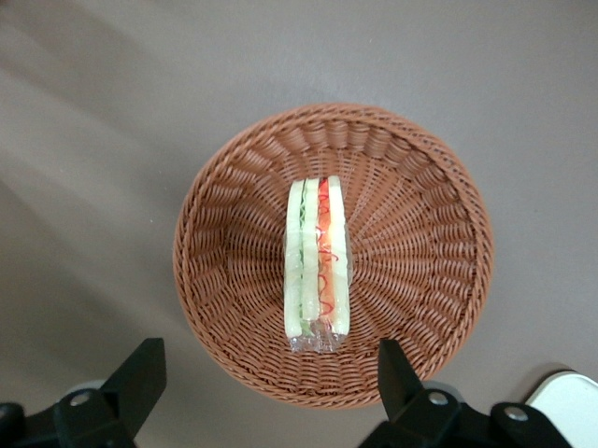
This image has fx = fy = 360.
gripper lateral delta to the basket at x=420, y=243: Right 13.4 cm.
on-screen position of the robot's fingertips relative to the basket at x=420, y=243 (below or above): Below.
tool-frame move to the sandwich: Right 2.6 cm, then up 0.3 cm, then forward 12.3 cm.
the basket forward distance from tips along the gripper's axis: 20.6 cm.
